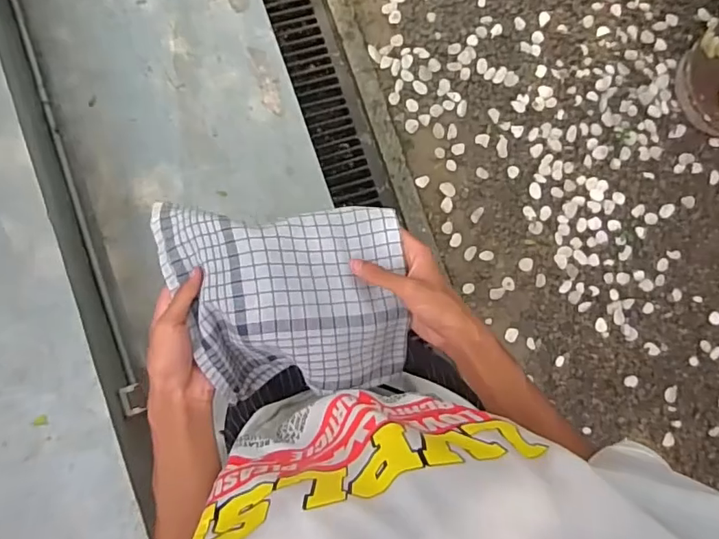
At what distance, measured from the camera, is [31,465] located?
3.756 feet

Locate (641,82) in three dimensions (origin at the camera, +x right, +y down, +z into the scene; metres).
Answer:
(1.075, -0.711, 1.915)

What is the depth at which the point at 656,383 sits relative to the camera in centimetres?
184.8

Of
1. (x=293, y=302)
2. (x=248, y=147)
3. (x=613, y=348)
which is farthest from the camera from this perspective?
(x=613, y=348)

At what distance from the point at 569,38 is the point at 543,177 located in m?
0.54

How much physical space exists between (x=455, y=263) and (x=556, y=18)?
3.333 ft

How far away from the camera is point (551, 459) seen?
0.33 m

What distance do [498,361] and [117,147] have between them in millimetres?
1418

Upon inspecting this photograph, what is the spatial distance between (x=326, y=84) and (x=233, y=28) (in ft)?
1.41

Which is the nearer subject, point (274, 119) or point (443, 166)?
point (274, 119)

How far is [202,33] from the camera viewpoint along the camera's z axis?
1.59 metres

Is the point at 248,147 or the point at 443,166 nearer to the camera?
the point at 248,147

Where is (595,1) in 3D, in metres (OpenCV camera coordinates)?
(0.911, -1.031, 1.946)

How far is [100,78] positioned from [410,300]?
147.5 centimetres

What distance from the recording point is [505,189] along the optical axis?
1.87 meters

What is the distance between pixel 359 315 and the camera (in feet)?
1.64

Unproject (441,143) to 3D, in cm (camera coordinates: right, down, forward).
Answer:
(30.3, -46.2, 188.3)

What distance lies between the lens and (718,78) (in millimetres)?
1663

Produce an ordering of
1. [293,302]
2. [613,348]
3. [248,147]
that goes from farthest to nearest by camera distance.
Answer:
[613,348] → [248,147] → [293,302]

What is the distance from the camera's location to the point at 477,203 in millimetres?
1871

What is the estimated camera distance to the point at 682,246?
187.8cm

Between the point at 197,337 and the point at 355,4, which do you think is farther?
the point at 355,4

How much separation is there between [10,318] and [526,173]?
161.7 cm
